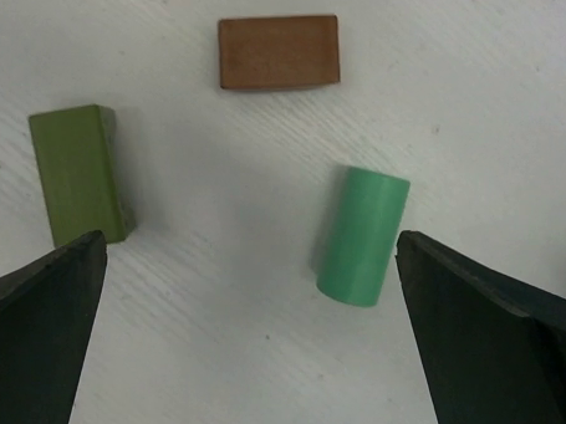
Operator: If the picture were rotated 90 degrees clockwise, would the olive block seen at (80, 173) appear above or below the mint-green cylinder seen at (361, 235)?
Robot: Above
Operator: If the olive block seen at (80, 173) had been mistakenly moved to exactly where the mint-green cylinder seen at (361, 235) is, which way would it need to go back in the image, left or right?
Robot: Left
Operator: If this picture were rotated 90 degrees clockwise, which of the mint-green cylinder seen at (361, 235) or the brown-orange block seen at (279, 52) would be further left?
Robot: The mint-green cylinder
